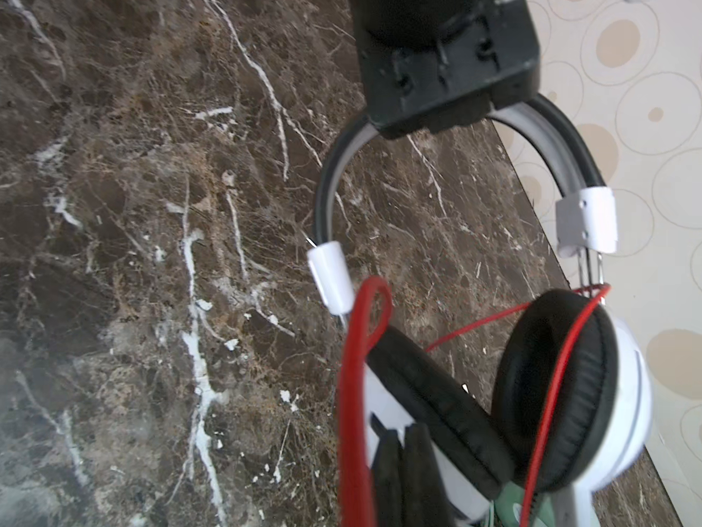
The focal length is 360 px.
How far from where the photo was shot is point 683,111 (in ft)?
1.318

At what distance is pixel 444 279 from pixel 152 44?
396 millimetres

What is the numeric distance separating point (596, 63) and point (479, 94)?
53.1 centimetres

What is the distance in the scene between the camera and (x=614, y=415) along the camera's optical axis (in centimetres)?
14.4

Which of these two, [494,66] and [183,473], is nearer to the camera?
[494,66]

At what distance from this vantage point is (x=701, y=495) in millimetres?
501

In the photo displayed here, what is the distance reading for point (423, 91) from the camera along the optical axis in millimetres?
125

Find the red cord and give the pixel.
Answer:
[356, 395]

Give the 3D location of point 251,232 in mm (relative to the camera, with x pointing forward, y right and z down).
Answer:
(364, -93, -30)

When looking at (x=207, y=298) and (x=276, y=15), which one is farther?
(x=276, y=15)

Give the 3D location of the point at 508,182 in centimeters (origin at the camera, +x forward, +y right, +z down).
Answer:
(57.0, 27.2, -13.1)

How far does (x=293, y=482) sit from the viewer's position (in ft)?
1.038

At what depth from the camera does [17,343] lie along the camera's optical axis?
27.8 cm

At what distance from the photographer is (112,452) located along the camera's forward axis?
28.0 centimetres

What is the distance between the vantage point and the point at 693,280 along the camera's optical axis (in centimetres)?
44.2

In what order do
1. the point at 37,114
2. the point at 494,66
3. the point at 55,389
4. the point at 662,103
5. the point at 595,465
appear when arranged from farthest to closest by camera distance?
the point at 662,103, the point at 37,114, the point at 55,389, the point at 595,465, the point at 494,66

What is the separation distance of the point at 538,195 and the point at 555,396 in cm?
54.0

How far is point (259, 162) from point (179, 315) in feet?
0.532
